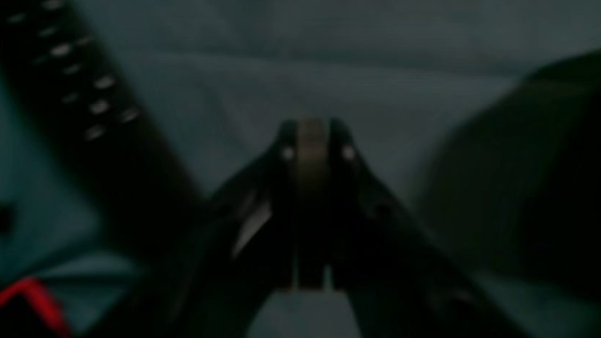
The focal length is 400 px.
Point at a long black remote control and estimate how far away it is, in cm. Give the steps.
Position in the image: (79, 107)
Edge pixels: (49, 147), (132, 91)
Size in pixels = √((132 − 49)² + (147 − 91)²) = 100 px
Actual size ≈ 4.9 cm
Depth = focal length × actual size / size in pixels = 400 × 4.9 / 100 = 19.6 cm
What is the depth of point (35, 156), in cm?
19.5
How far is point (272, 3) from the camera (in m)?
0.227
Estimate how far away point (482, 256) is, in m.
0.225
